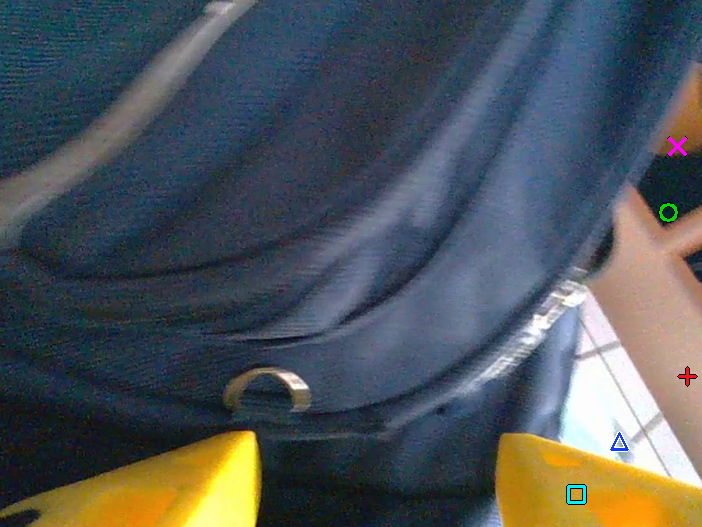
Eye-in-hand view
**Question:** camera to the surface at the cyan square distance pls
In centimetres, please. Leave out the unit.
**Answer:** 6.7

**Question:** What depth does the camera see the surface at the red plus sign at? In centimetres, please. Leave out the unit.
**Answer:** 64.8

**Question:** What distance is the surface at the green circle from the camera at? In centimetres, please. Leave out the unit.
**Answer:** 67.4

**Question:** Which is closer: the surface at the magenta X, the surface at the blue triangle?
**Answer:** surface at the blue triangle

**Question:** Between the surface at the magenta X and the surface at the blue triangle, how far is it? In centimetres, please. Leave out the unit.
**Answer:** 42.6

